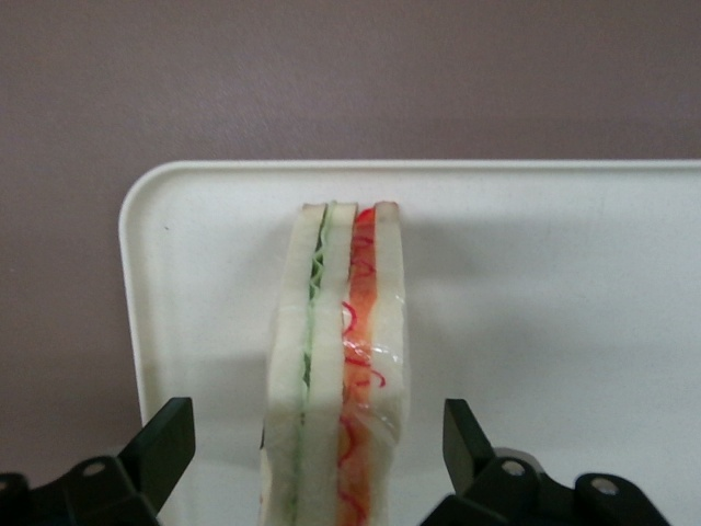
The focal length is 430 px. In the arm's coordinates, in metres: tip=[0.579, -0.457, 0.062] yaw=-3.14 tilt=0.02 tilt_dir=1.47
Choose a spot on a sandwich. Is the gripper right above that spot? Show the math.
Sandwich: at (338, 384)
Spot straight below the gripper: (321, 404)
Error right in the image ≈ 0.007 m
Error up in the image ≈ 0.018 m
Image right, in the arm's axes = (cos(yaw), sin(yaw)) = (cos(-3.14), sin(-3.14)) = (-1.000, -0.002)
Image up, in the arm's axes = (-sin(yaw), cos(yaw)) = (0.002, -1.000)
Move = error right × image right + error up × image up = 0.007 × (-1.000, -0.002) + 0.018 × (0.002, -1.000) = (-0.007, -0.018) m
Goal = tip + move = (0.579, -0.457) + (-0.007, -0.018) = (0.572, -0.475) m
Length of the move = √((-0.007)² + (-0.018)²) = 0.019 m
Lined up (within 0.02 m)? 0.019 < 0.02, so yes
